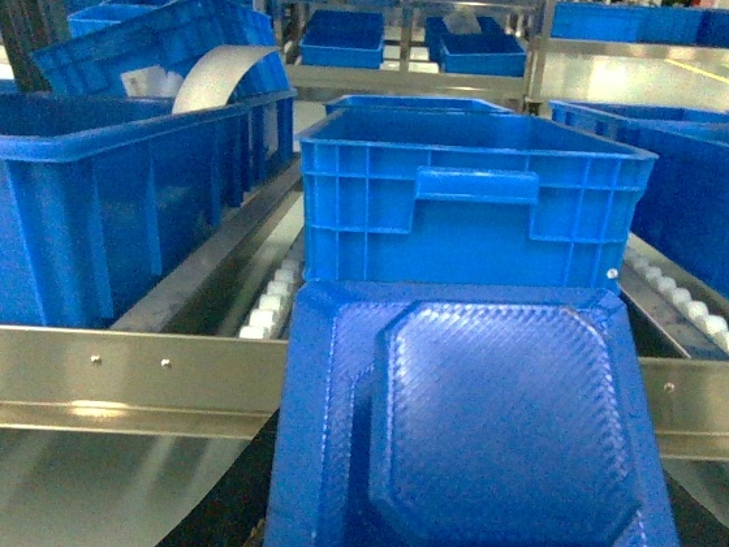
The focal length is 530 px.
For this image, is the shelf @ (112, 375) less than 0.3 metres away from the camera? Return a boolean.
False

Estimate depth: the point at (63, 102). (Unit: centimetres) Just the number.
81.2

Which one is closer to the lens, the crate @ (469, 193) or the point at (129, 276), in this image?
crate @ (469, 193)

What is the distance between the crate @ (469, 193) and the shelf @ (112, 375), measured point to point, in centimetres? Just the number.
33.2

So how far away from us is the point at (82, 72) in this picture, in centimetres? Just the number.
85.7

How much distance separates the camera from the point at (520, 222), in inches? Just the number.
18.2

